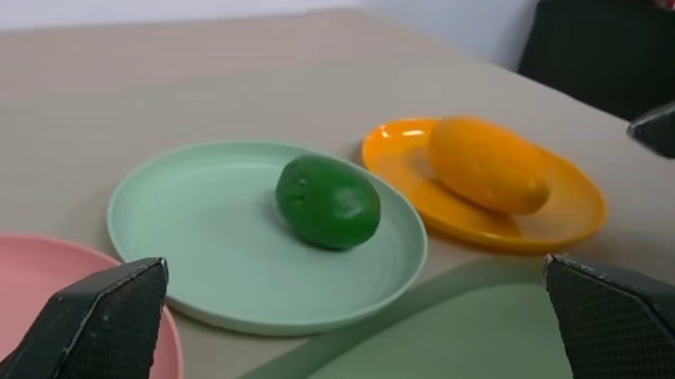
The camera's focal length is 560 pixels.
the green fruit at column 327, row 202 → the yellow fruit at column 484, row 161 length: 12.6 centimeters.
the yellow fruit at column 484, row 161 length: 9.0 centimeters.
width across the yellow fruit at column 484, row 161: 5.8 centimeters.
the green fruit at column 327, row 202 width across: 6.5 centimeters.
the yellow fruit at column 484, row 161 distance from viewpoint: 38.4 centimeters.
